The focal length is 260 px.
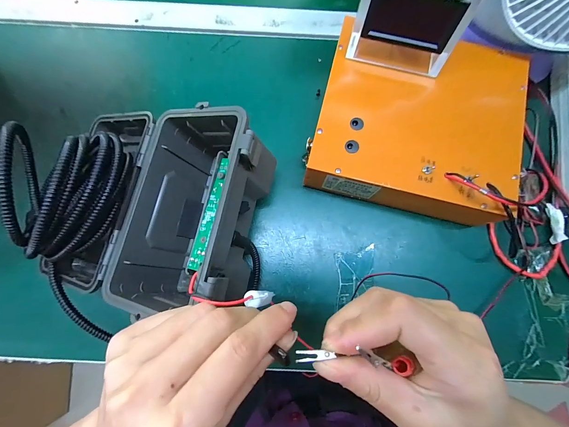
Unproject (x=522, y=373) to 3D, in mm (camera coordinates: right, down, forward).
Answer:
(244, 165, 267)

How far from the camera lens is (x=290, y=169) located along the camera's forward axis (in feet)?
1.031

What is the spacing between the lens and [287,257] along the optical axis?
296 mm

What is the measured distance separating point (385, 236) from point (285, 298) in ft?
0.433

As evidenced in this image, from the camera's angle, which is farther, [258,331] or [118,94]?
[118,94]

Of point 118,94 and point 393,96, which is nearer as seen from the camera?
point 393,96

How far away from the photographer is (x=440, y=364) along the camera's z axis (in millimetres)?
110

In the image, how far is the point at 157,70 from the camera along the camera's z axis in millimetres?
343

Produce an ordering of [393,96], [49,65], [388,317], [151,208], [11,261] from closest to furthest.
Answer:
[388,317] < [151,208] < [393,96] < [11,261] < [49,65]

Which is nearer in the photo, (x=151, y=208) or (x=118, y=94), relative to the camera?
(x=151, y=208)

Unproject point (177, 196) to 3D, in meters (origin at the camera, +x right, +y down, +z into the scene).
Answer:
(-0.109, -0.017, 0.271)

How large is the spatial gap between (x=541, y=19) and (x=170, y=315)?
39.2cm

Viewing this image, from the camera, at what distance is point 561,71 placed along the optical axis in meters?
0.324

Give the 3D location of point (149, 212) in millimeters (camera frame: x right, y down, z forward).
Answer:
(-124, -1, 246)

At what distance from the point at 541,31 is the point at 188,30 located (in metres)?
0.388

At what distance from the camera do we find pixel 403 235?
30.2cm

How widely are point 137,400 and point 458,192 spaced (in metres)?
0.282

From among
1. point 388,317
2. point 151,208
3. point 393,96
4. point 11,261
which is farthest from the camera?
point 11,261

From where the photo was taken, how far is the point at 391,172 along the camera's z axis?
0.254 metres

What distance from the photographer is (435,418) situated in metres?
0.119

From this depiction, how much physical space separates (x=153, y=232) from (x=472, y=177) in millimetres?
302

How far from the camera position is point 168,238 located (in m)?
0.266

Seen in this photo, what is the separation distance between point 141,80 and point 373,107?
29.0 cm
